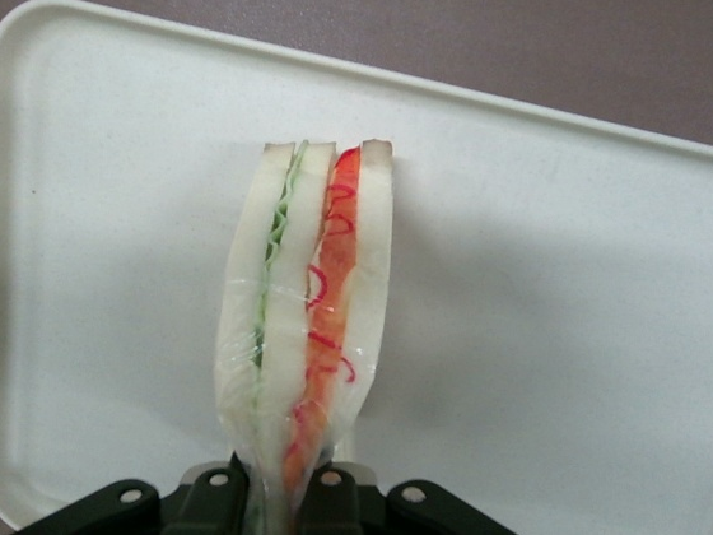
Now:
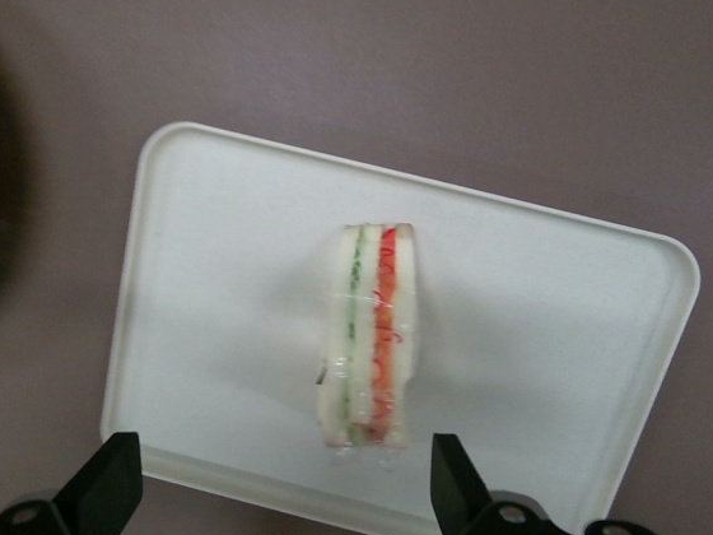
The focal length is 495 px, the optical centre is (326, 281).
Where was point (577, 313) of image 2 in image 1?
[706, 315]
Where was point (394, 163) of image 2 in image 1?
[411, 67]
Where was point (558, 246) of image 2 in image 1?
[685, 206]
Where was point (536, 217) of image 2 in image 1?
[652, 156]
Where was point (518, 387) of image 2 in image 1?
[601, 425]
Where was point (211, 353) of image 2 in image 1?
[135, 373]
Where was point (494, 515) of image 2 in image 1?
on the gripper
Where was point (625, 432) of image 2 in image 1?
out of view
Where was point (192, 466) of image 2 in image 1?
hidden
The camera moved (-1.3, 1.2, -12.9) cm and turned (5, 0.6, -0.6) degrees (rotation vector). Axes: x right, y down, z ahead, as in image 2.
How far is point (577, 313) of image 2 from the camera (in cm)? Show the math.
Match in image 1: (706, 315)
Lens distortion: small
Without the rotation = (706, 315) rotated by (-5, -0.6, 0.6) degrees = (701, 362)
Disparity in x = 701 - 577 = 124 px
Pixels from centre = 701 - 326 = 375 px
Depth = (focal length * move right - pixels from centre * move ahead) / disparity = (495 * (-1.3) - 375 * (-12.9)) / 124 = (-643.5 - (-4837.5)) / 124 = 4194 / 124 = 33.8 cm
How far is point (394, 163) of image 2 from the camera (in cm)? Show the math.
Match in image 1: (411, 67)
Lens distortion: small
Without the rotation = (411, 67) rotated by (-5, -0.6, 0.6) degrees = (405, 118)
Disparity in y = 118 - 163 = -45 px
Pixels from centre = 118 - 281 = -163 px
Depth = (focal length * move down - pixels from centre * move ahead) / disparity = (495 * 1.2 - (-163) * (-12.9)) / (-45) = (594 - 2102.7) / (-45) = -1508.7 / (-45) = 33.5 cm
